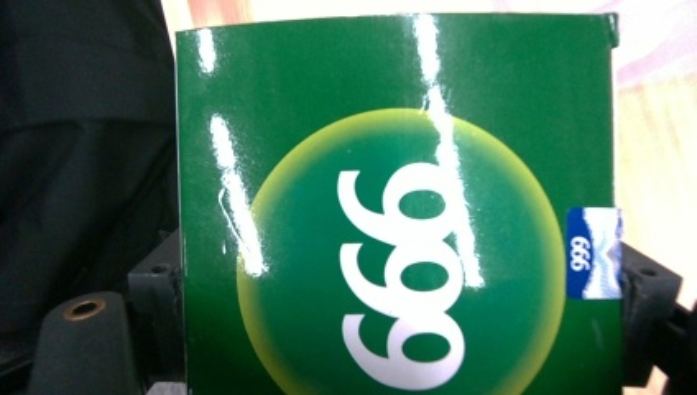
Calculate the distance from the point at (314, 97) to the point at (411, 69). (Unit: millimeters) Around 18 mm.
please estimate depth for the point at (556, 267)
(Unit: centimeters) Close to 6.4 cm.
